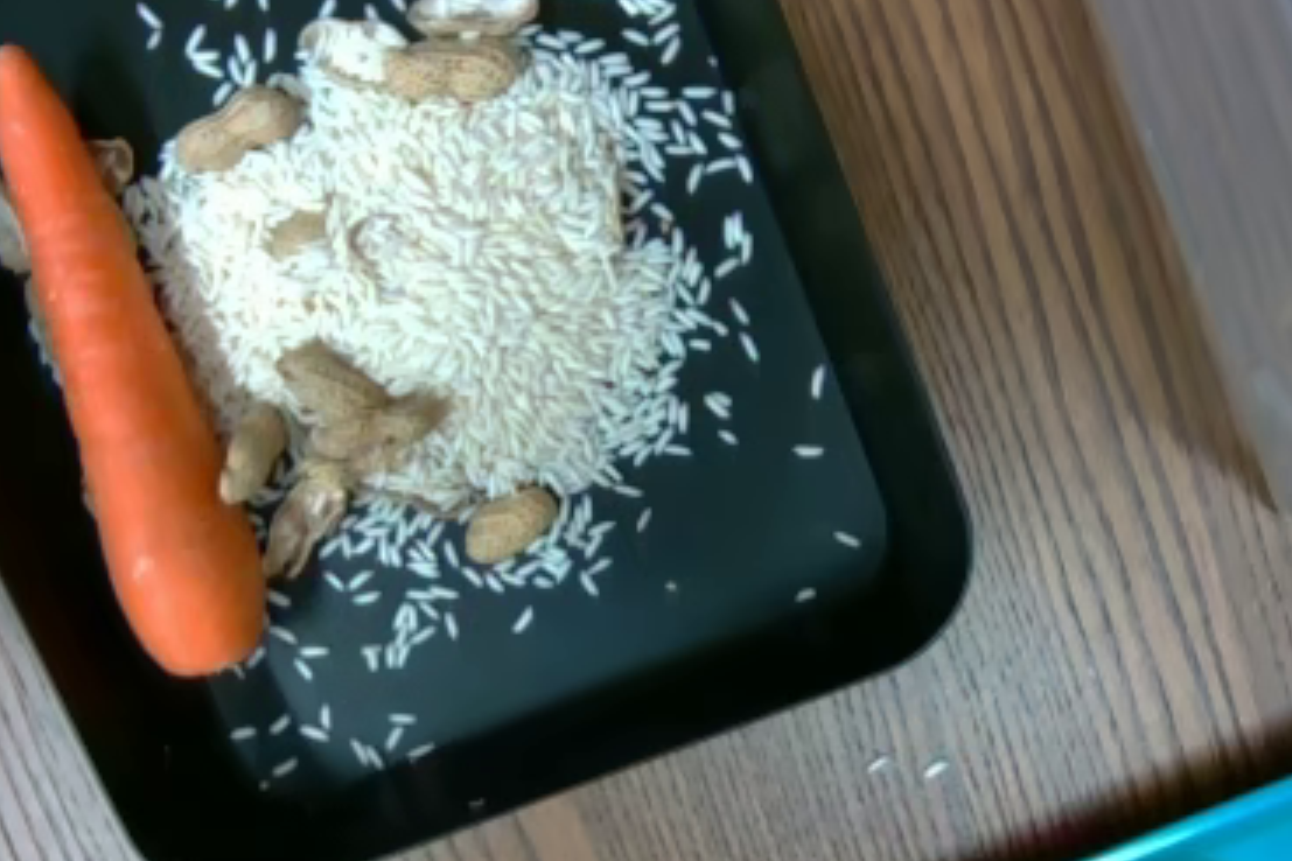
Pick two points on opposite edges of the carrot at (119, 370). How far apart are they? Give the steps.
True size ≈ 13.4 cm
Endpoints: (12, 48), (218, 666)
Apparent size = sqrt((218 - 12)^2 + (666 - 48)^2) = 651 px
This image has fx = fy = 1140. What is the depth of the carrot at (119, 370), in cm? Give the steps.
Distance from the camera = focal length * true size / apparent size = 1140 * 13.4 / 651 = 23.5 cm
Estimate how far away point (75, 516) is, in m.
0.256
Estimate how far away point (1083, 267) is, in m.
0.252
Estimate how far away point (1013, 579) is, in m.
0.265
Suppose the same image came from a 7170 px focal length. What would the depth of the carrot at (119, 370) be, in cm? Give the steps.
Distance from the camera = focal length * true size / apparent size = 7170 * 13.4 / 651 = 147.6 cm
